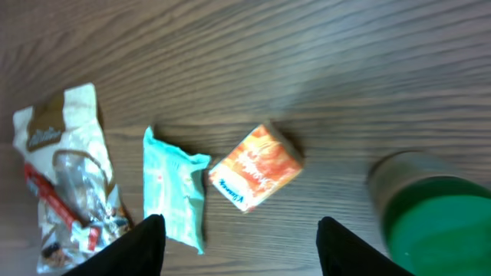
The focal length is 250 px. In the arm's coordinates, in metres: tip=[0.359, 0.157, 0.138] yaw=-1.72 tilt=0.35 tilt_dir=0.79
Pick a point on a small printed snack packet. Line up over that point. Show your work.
Small printed snack packet: pixel (261, 165)
Spot straight below the gripper: (285, 148)
Gap right in the picture ~ -0.019 m
Gap up in the picture ~ -0.015 m
Picture right, in the arm's axes = (cos(yaw), sin(yaw)) = (cos(-1.72), sin(-1.72)) = (-0.149, -0.989)
Picture up, in the arm's axes = (-sin(yaw), cos(yaw)) = (0.989, -0.149)
Move = gap right * picture right + gap up * picture up = -0.019 * (-0.149, -0.989) + (-0.015) * (0.989, -0.149) = (-0.012, 0.021) m
Goal = tip + move = (0.359, 0.157) + (-0.012, 0.021) = (0.347, 0.178) m
Length of the move = sqrt((-0.012)**2 + 0.021**2) = 0.024 m
Lined up to begin with (within 0.02 m)? 0.024 >= 0.02, so no
